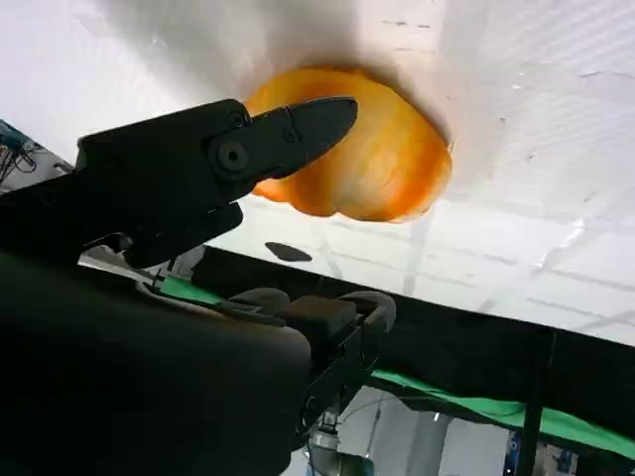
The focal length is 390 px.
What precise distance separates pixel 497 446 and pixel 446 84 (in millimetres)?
1431

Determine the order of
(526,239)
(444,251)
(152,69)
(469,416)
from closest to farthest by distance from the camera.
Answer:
(152,69) < (526,239) < (444,251) < (469,416)

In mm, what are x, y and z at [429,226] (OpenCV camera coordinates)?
(79, -11, 278)

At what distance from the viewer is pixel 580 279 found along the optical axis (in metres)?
0.281

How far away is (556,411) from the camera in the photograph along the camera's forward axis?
2.109 feet

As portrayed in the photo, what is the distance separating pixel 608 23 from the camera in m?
0.105

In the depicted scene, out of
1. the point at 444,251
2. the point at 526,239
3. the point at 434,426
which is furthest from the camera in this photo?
the point at 434,426

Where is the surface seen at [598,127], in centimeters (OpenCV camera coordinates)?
(10.3, -4.2, 14.1)

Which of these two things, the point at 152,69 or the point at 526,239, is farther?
the point at 526,239

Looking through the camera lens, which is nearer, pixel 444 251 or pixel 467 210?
pixel 467 210

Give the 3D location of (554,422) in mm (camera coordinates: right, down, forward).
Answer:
(432, 332, 703)

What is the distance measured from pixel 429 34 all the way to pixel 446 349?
2.215 feet

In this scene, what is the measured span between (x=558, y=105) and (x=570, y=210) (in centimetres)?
8.4

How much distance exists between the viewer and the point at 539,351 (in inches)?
25.59

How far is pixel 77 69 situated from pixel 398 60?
18.7 cm

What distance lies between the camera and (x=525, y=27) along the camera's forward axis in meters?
0.114

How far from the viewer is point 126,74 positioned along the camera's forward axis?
21.0 cm

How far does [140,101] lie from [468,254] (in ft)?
0.836

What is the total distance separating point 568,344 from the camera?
2.168ft

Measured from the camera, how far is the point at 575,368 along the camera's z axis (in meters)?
0.652

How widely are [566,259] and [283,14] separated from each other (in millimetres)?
235

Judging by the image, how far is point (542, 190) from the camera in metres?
0.191

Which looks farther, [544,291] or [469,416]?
[469,416]
